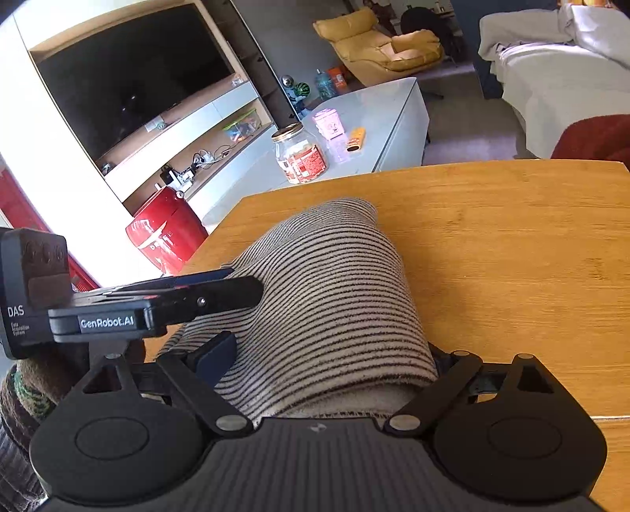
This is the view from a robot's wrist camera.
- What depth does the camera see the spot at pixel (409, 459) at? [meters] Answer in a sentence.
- The spot at pixel (409, 459) has a depth from the camera of 0.047 meters.
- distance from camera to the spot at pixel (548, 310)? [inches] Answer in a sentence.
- From where the picture was taken, the spot at pixel (548, 310) is about 5.9 inches away.
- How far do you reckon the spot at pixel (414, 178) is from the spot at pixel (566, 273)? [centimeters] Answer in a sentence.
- The distance from the spot at pixel (414, 178) to the spot at pixel (566, 273) is 20.7 centimeters.
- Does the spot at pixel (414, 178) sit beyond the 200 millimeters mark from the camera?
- Yes
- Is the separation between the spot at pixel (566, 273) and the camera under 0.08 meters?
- No
